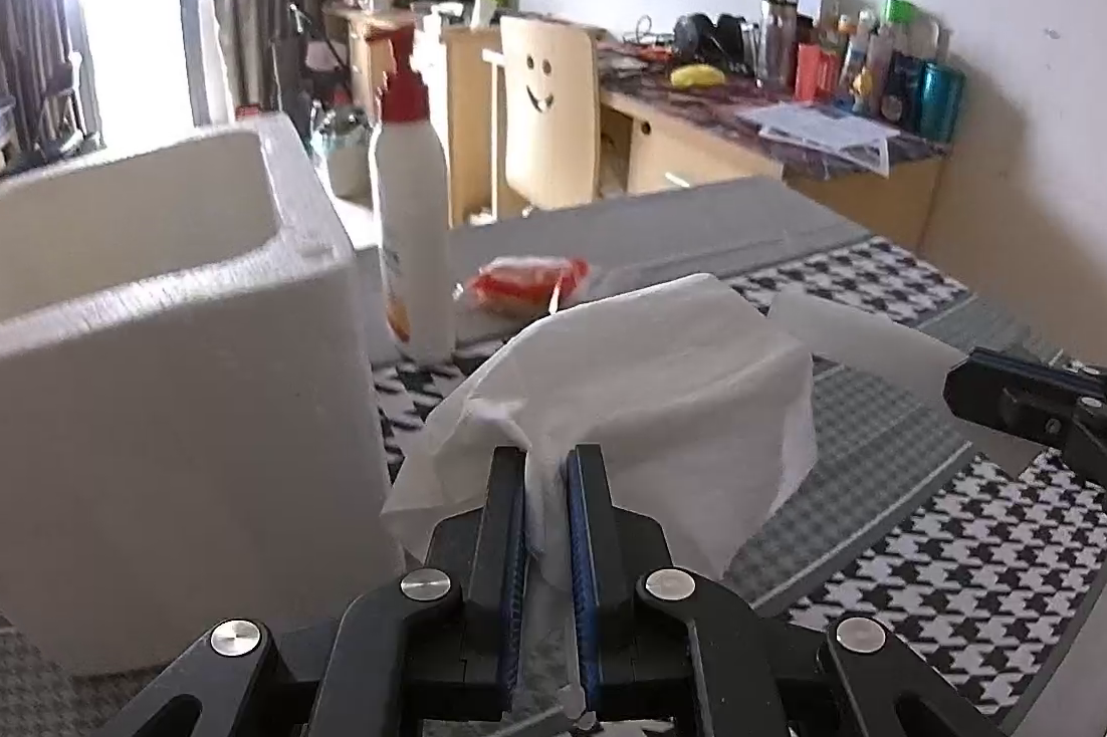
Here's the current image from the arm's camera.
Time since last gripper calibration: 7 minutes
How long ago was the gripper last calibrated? 7 minutes
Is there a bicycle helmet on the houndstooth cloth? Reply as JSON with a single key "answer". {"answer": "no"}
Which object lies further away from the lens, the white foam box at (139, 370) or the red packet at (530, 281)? The red packet.
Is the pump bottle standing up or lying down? Standing upright
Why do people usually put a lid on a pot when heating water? It keeps the heat in so the water boils faster.
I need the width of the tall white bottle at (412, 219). 41 millimeters.
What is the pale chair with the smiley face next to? A cluttered desk
